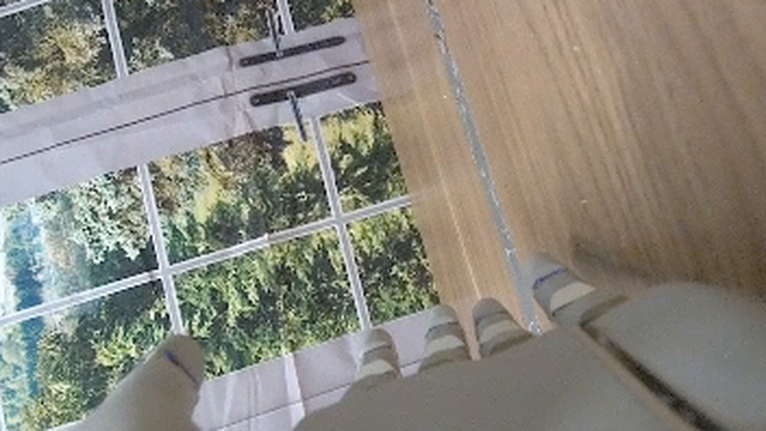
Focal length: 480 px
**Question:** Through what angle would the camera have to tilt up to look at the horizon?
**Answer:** About 7 deg

